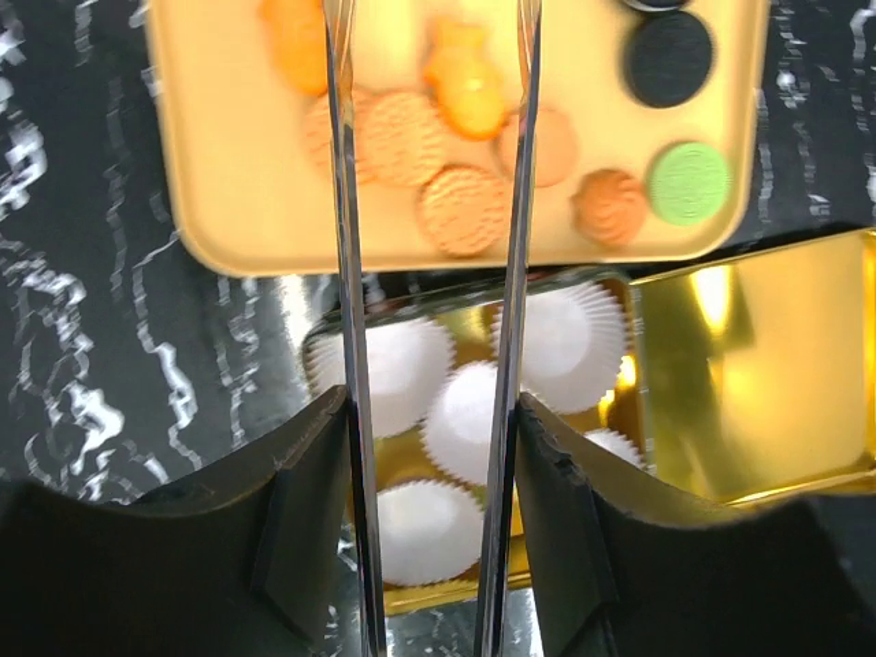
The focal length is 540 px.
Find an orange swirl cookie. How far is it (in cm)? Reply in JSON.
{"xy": [609, 204], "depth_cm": 28.6}
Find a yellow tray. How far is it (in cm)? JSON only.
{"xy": [253, 211], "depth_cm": 29.0}
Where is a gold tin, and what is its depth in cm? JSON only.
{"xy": [463, 308], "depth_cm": 25.9}
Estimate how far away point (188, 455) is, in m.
0.328
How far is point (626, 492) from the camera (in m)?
0.078
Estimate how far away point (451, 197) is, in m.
0.283
